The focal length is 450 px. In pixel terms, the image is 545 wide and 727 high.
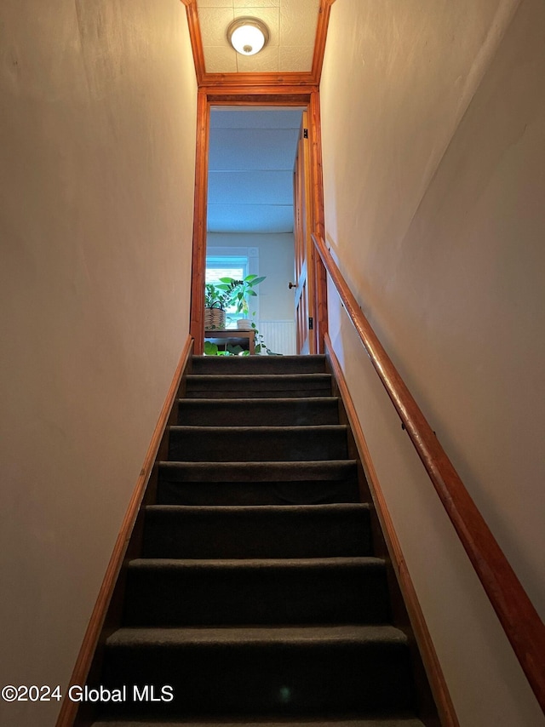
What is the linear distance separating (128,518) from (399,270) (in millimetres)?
1201

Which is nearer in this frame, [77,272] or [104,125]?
[77,272]

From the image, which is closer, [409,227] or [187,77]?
[409,227]

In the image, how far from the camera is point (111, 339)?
4.59 feet

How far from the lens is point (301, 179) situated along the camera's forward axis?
3.88m

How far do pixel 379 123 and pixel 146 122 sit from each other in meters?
0.97

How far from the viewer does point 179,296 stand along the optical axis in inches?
104

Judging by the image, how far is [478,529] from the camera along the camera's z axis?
80 centimetres

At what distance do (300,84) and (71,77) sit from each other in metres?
3.02

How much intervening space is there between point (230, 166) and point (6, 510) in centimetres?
490

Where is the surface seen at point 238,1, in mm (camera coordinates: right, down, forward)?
(-227, -2447, 3018)

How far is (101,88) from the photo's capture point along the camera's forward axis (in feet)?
4.44

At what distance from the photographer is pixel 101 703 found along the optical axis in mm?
1152

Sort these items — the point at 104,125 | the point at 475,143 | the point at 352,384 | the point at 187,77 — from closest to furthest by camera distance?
the point at 475,143, the point at 104,125, the point at 352,384, the point at 187,77

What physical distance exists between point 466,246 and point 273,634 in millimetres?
1141

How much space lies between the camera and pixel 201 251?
10.7 ft

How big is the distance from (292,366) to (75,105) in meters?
1.93

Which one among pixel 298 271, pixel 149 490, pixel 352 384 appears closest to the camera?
pixel 149 490

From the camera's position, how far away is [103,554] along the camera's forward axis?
50.6 inches

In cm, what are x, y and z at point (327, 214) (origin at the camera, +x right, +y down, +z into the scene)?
(38, -103, 309)

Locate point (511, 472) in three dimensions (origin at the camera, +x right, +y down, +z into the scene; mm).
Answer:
(424, 194, 793)

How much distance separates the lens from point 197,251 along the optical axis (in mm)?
3219

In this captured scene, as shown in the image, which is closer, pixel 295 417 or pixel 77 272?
pixel 77 272
